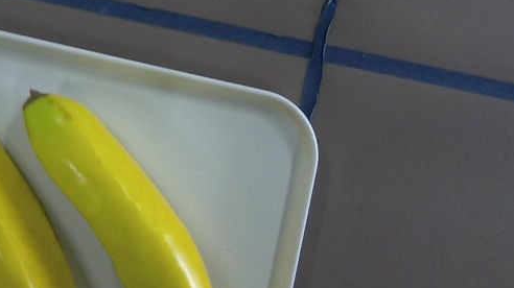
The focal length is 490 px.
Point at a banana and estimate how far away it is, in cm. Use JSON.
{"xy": [155, 255], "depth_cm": 22.2}
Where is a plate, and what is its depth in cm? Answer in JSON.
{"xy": [229, 150], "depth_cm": 27.2}
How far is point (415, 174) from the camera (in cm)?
27.6
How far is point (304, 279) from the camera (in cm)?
27.2
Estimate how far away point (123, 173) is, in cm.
23.4
